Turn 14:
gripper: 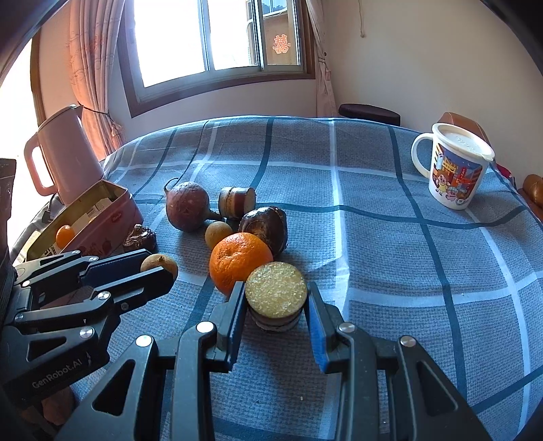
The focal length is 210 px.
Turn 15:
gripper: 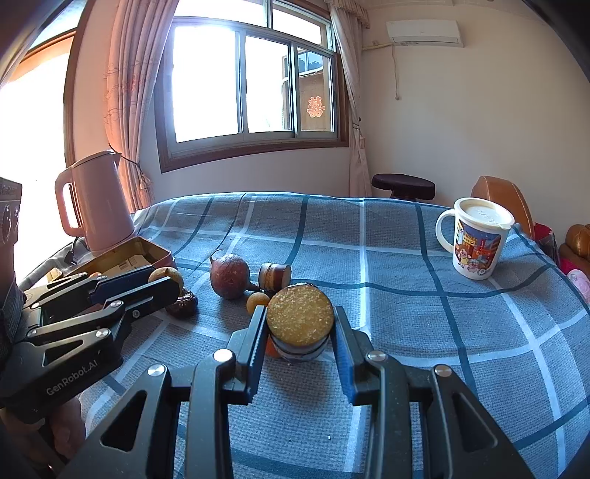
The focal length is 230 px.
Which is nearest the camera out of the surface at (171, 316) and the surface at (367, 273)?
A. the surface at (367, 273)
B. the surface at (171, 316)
B.
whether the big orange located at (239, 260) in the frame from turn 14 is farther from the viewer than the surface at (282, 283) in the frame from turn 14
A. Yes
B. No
A.
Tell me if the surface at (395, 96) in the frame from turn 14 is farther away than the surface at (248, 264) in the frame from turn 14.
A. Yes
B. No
A.
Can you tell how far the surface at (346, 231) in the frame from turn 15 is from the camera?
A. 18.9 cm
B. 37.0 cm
B.
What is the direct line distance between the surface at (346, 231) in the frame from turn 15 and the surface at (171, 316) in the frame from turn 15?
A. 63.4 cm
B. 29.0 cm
B.
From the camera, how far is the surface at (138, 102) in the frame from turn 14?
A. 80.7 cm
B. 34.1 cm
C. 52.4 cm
A.
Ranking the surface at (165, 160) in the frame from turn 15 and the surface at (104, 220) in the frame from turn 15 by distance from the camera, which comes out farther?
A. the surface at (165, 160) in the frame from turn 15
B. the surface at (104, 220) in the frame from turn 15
A.
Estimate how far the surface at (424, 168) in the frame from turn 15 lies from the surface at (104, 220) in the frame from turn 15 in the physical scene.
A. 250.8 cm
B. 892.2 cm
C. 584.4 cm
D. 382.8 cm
A.
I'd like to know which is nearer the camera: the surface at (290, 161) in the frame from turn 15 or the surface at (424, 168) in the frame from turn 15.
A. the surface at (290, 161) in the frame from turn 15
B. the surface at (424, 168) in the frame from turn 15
A.
